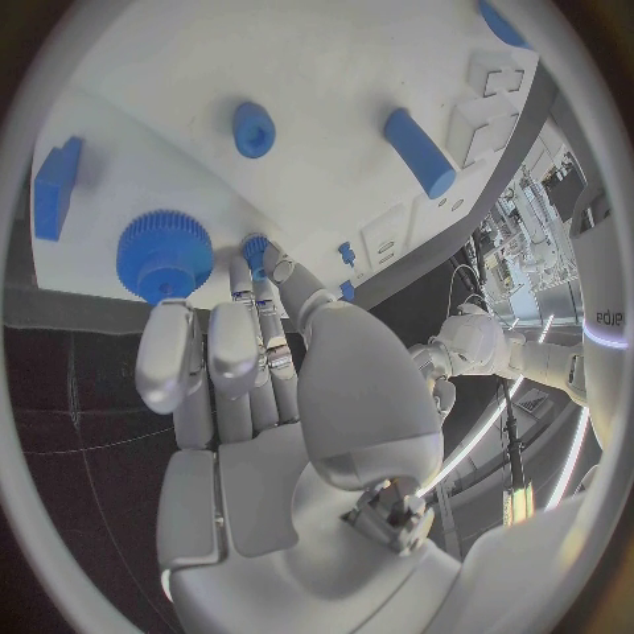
How far back from the lens is the small blue peg @ x=254, y=246 (meters)? Round it. -> 0.11 m.
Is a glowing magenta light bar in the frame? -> No.
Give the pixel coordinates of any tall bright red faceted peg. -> Tall bright red faceted peg not visible.
Checking: how far is pixel x=436, y=210 from my camera right now (meters)? Round it. -> 0.18 m.
Where in the image can you see a blue gear? -> x=163, y=255
